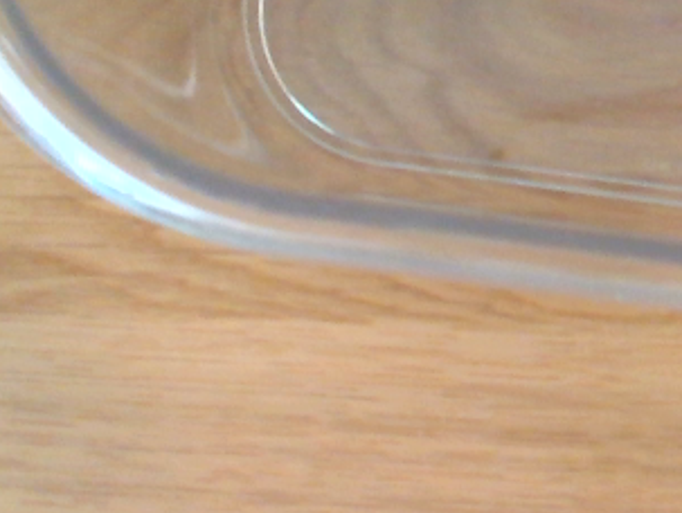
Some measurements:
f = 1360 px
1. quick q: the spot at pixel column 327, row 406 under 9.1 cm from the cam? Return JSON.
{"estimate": false}
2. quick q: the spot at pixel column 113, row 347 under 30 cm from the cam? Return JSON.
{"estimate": true}
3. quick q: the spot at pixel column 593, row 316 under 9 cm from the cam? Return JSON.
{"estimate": false}
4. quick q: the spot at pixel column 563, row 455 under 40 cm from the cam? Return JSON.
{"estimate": true}
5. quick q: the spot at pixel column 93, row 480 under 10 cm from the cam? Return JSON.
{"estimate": false}
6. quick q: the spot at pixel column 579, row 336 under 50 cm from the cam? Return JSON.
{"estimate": true}
